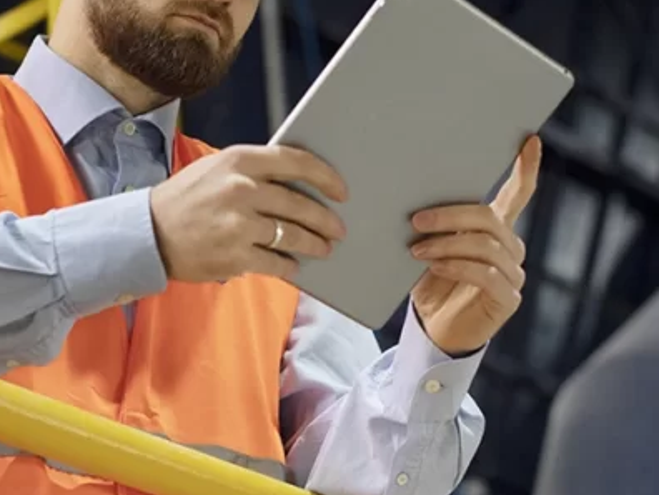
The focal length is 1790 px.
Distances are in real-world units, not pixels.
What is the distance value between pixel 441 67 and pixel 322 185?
0.77 feet

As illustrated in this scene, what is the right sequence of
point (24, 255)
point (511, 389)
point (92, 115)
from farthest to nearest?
point (511, 389)
point (92, 115)
point (24, 255)

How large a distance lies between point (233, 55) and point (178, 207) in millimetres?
615

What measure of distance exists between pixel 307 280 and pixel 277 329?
0.38 m

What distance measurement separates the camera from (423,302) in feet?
8.48

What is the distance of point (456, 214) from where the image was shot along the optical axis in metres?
2.47

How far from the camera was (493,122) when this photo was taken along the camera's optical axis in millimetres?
2442

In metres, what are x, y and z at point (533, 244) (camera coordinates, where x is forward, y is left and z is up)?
(13.71, -1.56, 0.03)

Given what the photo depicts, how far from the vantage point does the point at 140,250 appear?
7.39ft

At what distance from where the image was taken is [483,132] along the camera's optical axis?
244 centimetres

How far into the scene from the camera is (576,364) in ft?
45.8

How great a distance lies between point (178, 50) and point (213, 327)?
1.39 feet

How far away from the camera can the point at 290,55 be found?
38.8 ft

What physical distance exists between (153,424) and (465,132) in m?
0.61

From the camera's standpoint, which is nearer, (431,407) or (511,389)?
(431,407)

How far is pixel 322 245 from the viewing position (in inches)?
91.5

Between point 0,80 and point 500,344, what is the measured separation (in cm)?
1078

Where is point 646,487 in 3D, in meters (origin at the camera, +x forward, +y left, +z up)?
(7.83, -1.38, -1.04)

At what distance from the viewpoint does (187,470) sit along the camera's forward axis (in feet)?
8.03

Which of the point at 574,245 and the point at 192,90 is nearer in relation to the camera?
the point at 192,90

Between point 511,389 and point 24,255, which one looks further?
point 511,389

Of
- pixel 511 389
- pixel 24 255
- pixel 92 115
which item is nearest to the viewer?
pixel 24 255

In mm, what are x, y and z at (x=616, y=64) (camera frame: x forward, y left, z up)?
(14796, -2372, 1514)
